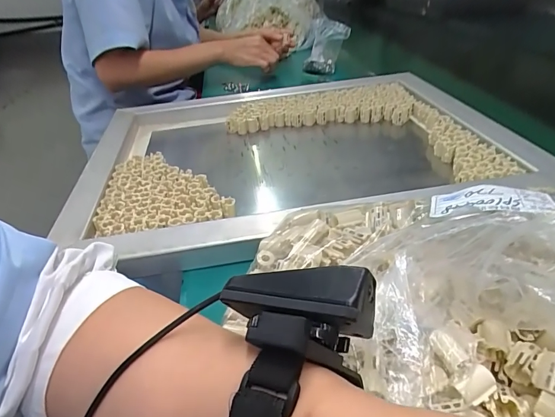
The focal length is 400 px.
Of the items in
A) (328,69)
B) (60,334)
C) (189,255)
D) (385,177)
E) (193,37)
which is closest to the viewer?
(60,334)

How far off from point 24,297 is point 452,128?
481 millimetres

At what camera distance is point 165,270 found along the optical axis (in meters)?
0.353

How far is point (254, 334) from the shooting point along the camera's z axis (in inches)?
7.16

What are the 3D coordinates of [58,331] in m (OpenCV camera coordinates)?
(-0.125, 0.070, 0.228)

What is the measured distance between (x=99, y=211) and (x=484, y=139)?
1.415 ft

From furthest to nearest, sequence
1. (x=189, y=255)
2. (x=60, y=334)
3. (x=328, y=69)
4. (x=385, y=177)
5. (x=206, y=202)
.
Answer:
(x=328, y=69)
(x=385, y=177)
(x=206, y=202)
(x=189, y=255)
(x=60, y=334)

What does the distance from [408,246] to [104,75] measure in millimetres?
739

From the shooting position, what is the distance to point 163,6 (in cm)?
93.7

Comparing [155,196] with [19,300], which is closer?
[19,300]

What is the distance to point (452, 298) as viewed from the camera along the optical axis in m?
0.276

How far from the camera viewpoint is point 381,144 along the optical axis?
0.573 meters

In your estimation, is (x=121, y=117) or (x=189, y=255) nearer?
(x=189, y=255)

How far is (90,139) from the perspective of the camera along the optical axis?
90.3 centimetres

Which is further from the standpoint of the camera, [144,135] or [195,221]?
[144,135]

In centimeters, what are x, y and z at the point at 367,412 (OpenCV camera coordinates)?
(3.3, 7.4, 14.6)

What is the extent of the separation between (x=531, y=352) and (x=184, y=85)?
0.864 metres

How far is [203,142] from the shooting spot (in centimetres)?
64.9

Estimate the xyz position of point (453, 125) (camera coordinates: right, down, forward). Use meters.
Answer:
(0.221, -0.104, 0.510)

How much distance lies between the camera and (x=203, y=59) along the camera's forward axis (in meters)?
0.785

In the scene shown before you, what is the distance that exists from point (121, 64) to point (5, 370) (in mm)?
687

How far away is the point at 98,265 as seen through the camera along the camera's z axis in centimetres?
27.2

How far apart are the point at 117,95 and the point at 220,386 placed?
77.2cm
